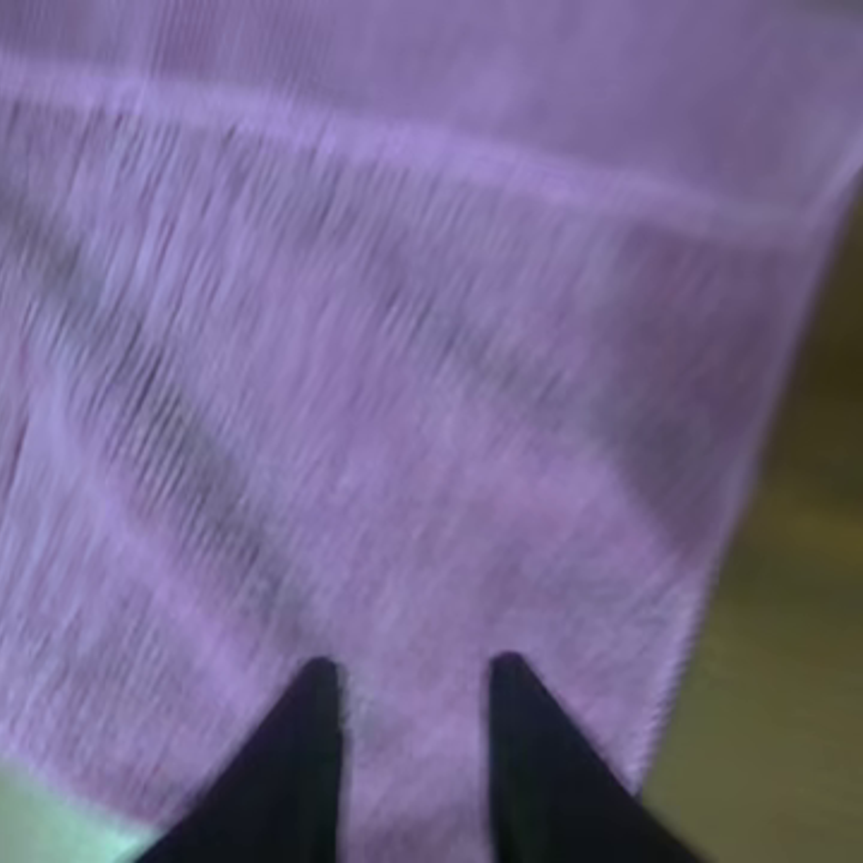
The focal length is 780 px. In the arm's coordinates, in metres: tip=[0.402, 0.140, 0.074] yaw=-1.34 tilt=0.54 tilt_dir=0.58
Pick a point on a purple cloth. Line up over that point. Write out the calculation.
Purple cloth: at (224, 327)
Where the gripper would land: (479, 609)
Error right in the image ~ -0.064 m
Error up in the image ~ 0.066 m
Image right, in the arm's axes = (cos(yaw), sin(yaw)) = (cos(-1.34), sin(-1.34)) = (0.229, -0.973)
Image up, in the arm's axes = (-sin(yaw), cos(yaw)) = (0.973, 0.229)
Move = error right * image right + error up * image up = -0.064 * (0.229, -0.973) + 0.066 * (0.973, 0.229) = (0.050, 0.077) m
New position = tip + move = (0.402, 0.140) + (0.050, 0.077) = (0.452, 0.217) m
Distance to move = sqrt(0.050**2 + 0.077**2) = 0.092 m
Lined up before the move (within 0.02 m)? 0.092 >= 0.02, so no
